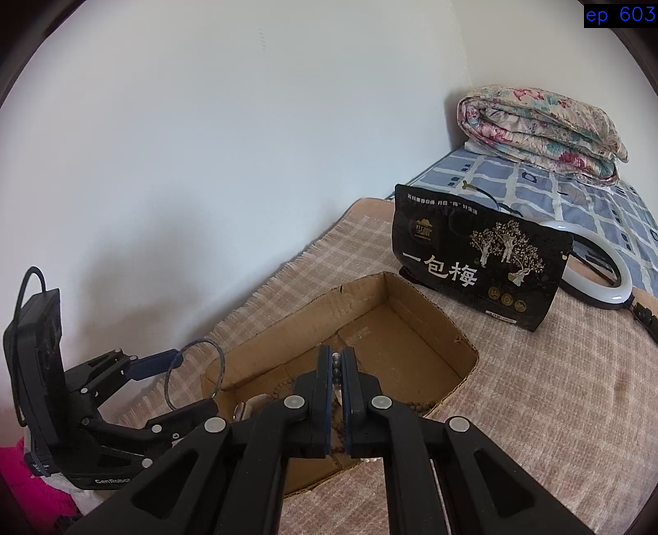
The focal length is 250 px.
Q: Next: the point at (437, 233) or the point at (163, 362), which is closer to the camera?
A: The point at (163, 362)
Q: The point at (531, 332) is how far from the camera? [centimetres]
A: About 25.4 cm
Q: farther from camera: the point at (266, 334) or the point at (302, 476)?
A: The point at (266, 334)
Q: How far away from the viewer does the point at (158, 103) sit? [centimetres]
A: About 20.9 cm
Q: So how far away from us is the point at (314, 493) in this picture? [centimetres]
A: About 19.2 cm
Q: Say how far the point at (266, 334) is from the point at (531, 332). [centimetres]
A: About 34.3 cm
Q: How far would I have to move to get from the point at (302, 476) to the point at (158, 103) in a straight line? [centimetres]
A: About 48.1 cm
